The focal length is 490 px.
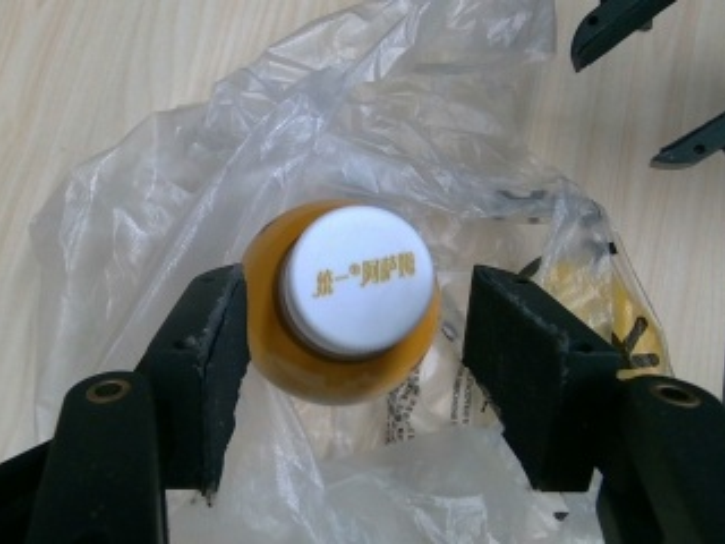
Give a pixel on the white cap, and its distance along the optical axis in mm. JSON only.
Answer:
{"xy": [356, 279], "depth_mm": 86}

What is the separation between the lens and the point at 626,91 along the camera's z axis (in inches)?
12.40

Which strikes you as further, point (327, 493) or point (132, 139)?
point (132, 139)

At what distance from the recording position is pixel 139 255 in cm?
21.5

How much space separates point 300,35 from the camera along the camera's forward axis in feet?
0.739

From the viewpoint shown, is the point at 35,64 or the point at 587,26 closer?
the point at 587,26

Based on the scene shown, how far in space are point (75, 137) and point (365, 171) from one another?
162mm

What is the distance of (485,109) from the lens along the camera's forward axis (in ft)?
0.862

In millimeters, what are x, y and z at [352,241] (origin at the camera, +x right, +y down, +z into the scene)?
(-2, -5, 83)

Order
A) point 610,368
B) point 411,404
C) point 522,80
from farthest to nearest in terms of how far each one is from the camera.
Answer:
point 522,80 > point 411,404 > point 610,368

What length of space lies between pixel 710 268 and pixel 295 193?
0.841 ft

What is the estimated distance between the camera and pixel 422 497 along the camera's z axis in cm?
18.1

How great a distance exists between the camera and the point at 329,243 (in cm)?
8.2

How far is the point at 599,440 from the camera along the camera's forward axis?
0.251ft

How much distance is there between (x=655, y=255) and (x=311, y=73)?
22.5 cm

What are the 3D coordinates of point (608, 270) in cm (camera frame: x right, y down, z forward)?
(11.1, 0.0, 23.5)

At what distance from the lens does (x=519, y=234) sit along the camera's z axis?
10.01 inches

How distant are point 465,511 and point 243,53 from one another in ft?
0.846
